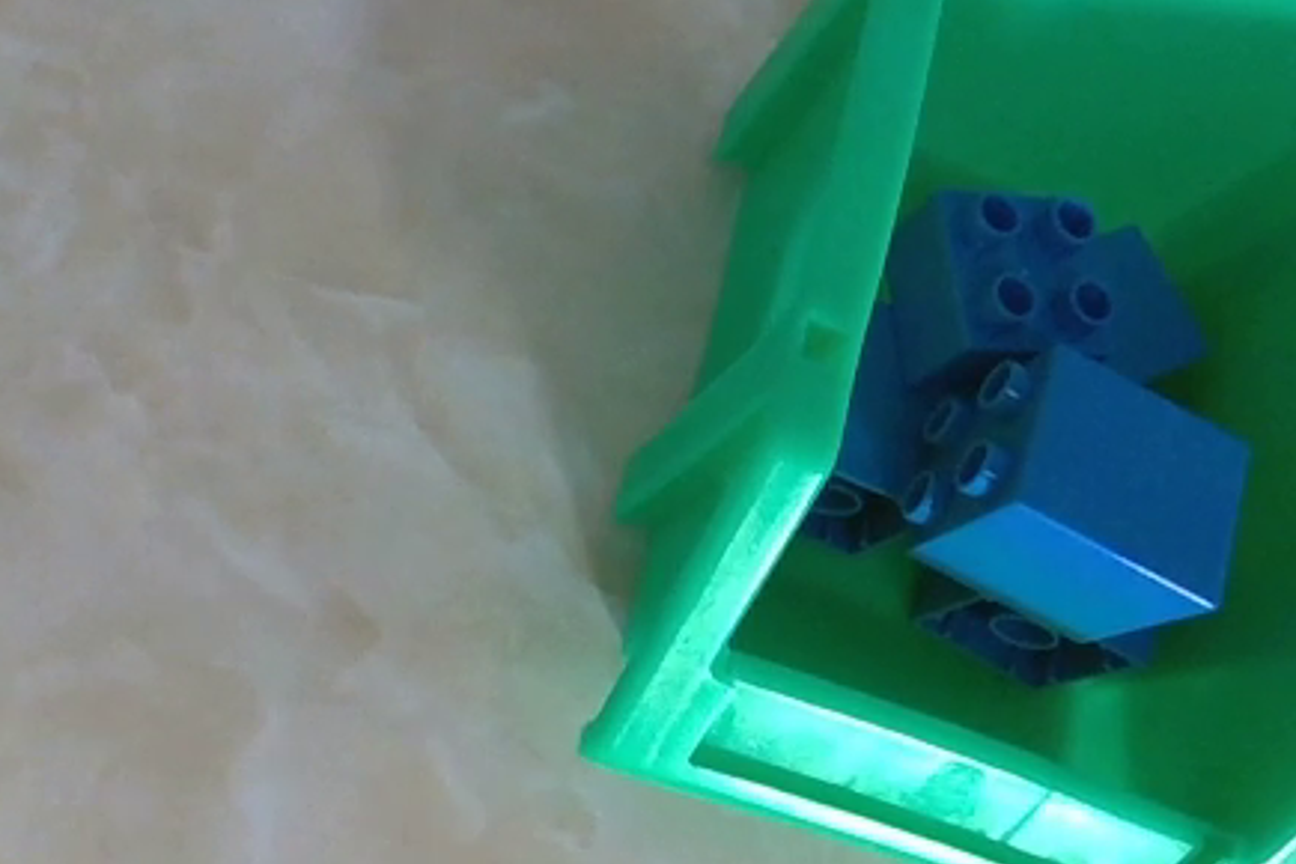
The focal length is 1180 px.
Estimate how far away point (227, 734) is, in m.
0.208
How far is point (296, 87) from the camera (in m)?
0.247
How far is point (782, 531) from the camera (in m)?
0.166
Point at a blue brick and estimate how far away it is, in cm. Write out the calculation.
Location: (1082, 502)
Endpoints: (1025, 616), (1143, 392)
Apparent span = sqrt((1143 - 1025)**2 + (616 - 392)**2) = 253 px
Physical span ~ 4.3 cm
Distance from the camera = focal length * physical span / apparent span = 1180 * 4.3 / 253 = 20.1 cm
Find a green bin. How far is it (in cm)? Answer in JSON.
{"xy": [1056, 19], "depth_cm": 23.4}
